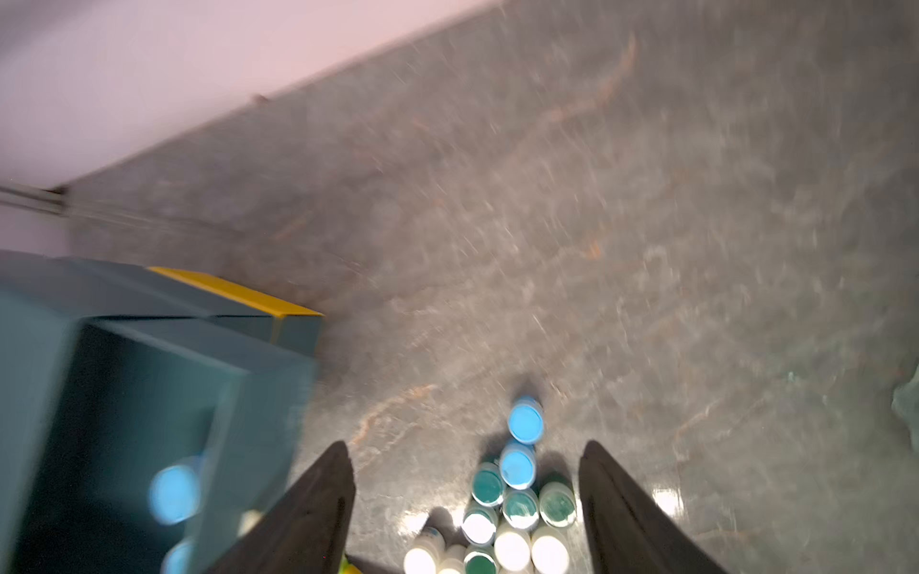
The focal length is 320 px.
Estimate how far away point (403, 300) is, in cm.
38.4
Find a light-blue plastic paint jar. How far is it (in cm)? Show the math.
Pixel: (518, 455)
Edges: (499, 464), (535, 464)
Size in pixels = 535 - 499 = 36 px
Actual size ~ 3.4 cm
Depth = focal length * actual size / size in pixels = 320 * 3.4 / 36 = 30.2 cm
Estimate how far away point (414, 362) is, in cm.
37.2
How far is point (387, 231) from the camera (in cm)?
39.9
